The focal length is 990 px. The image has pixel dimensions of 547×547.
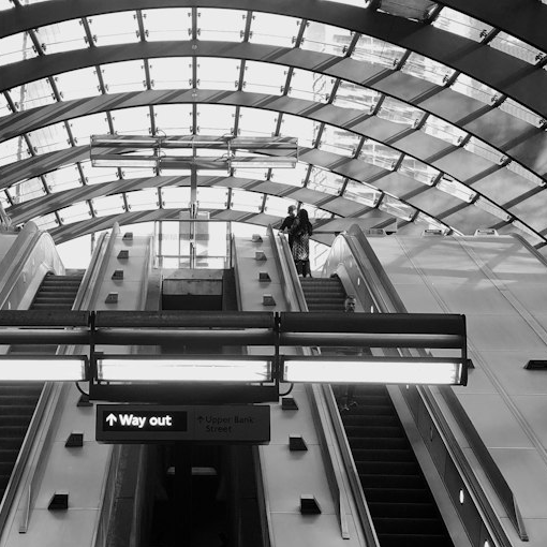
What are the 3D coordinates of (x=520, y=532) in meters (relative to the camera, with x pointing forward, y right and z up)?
(10.00, 2.46, -2.59)

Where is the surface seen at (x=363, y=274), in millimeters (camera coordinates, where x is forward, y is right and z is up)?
(20210, 1783, -22)

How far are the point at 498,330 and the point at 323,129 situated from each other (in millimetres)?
23920

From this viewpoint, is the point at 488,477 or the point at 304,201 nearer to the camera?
the point at 488,477

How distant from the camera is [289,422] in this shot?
13519 mm

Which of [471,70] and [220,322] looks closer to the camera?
[220,322]

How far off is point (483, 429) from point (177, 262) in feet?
45.0

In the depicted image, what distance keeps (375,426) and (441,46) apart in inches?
604

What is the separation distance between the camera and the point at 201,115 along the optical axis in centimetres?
3908

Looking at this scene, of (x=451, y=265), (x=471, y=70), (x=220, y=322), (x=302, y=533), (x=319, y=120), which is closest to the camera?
(x=220, y=322)

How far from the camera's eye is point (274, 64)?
3439 cm

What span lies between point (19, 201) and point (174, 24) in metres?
14.3

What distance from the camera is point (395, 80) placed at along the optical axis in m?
31.5

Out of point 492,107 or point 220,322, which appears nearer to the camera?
point 220,322

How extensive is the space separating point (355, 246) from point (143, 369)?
570 inches

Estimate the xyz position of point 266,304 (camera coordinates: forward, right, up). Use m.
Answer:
(19.41, -0.14, -0.60)

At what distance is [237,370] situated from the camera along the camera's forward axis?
24.1 feet

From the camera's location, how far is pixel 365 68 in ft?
105

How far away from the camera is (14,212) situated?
1679 inches

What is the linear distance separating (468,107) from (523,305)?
1437 cm

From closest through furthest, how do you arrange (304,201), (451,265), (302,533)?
(302,533), (451,265), (304,201)

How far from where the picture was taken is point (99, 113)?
118ft

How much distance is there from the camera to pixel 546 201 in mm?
32278
